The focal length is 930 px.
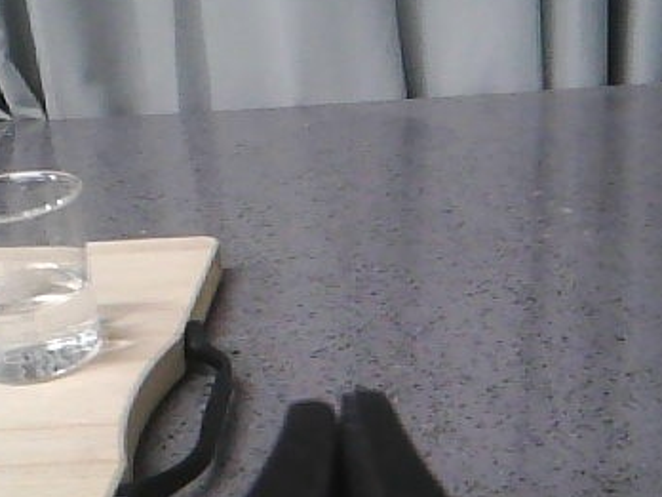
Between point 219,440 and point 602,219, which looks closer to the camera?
point 219,440

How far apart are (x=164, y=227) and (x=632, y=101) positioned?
0.372 meters

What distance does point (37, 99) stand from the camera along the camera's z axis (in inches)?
29.85

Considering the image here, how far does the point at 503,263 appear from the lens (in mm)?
427

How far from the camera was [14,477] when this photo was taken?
0.880 ft

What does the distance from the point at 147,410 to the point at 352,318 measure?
0.330ft

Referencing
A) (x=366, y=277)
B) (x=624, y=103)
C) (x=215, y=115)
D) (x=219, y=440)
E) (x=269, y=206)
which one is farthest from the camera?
(x=215, y=115)

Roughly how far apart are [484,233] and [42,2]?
431mm

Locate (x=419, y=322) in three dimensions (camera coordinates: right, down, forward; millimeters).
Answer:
(36, 30, 378)

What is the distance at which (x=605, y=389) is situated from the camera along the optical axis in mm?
322

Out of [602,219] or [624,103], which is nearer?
[602,219]

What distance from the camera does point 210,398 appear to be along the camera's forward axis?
31.0 cm

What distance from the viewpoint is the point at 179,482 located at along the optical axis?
0.276 m

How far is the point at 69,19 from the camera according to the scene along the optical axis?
0.731 meters

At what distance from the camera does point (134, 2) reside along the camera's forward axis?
74.9 centimetres

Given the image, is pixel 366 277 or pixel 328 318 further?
pixel 366 277

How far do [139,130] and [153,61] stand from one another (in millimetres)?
82

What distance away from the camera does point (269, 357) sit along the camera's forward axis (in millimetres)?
361

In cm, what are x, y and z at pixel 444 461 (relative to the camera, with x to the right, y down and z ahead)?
(3.5, 6.5, 28.9)

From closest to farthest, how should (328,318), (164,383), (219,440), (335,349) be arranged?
(219,440) < (164,383) < (335,349) < (328,318)

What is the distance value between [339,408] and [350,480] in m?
0.212

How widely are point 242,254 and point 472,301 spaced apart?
0.415 ft

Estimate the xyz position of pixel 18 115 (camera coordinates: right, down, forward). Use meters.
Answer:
(-0.254, -0.108, 0.759)
